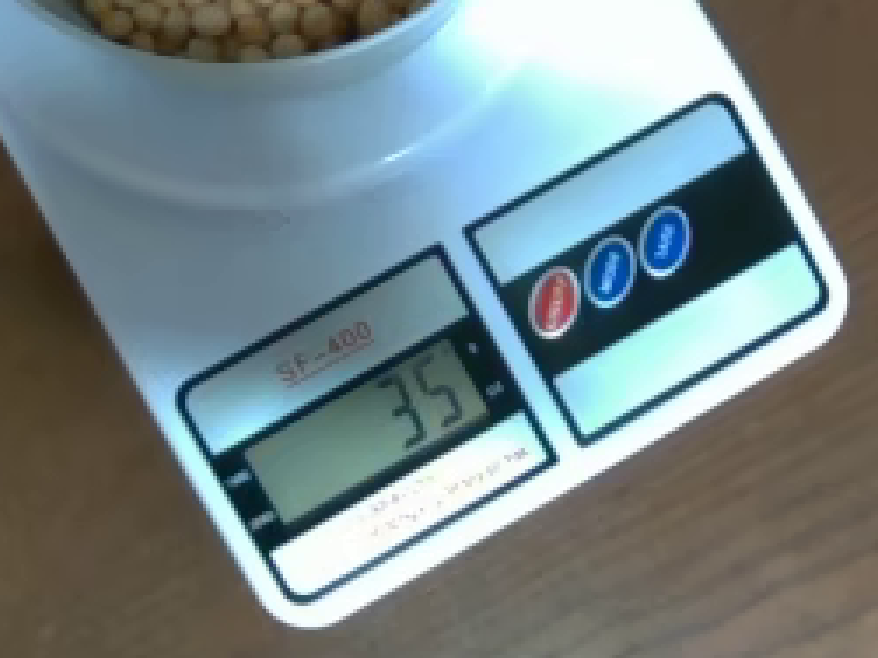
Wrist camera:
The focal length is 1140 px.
Operator: I need to know whether the display near <411, 404> is narrow enough for fingers that open to 0.3 in. Is it?
Robot: no
Operator: To get to the white scale near <449, 253>, what vertical direction in the photo does the display near <411, 404> need to move in?
Robot: up
